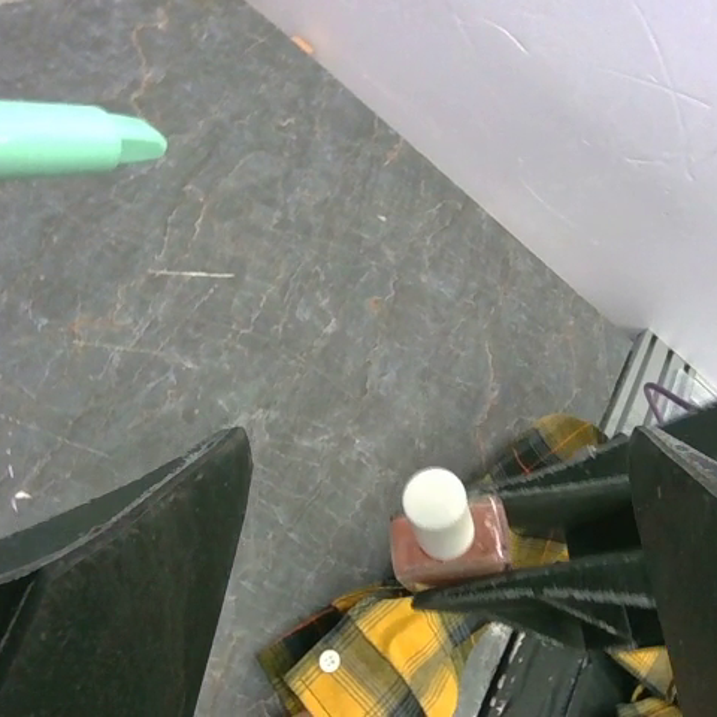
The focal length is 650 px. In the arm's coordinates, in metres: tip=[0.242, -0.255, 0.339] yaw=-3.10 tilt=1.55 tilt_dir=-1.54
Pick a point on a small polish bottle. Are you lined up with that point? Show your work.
Small polish bottle: pixel (448, 531)
Where the gripper would land if lowered vertically: (177, 695)
Offset right in the image ≈ 0.016 m
Offset up in the image ≈ -0.010 m (measured parallel to the ground, though from here the point appears above the landing spot)
Image right, in the arm's axes = (cos(yaw), sin(yaw)) = (cos(-3.10), sin(-3.10)) = (-0.999, -0.042)
Image up, in the arm's axes = (-sin(yaw), cos(yaw)) = (0.042, -0.999)
Move = offset right × image right + offset up × image up = 0.016 × (-0.999, -0.042) + (-0.010) × (0.042, -0.999) = (-0.016, 0.009) m
New position = tip + move = (0.242, -0.255) + (-0.016, 0.009) = (0.226, -0.246) m
Distance to move = √((-0.016)² + 0.009²) = 0.018 m
Lined up (within 0.02 m)? 0.018 < 0.02, so yes
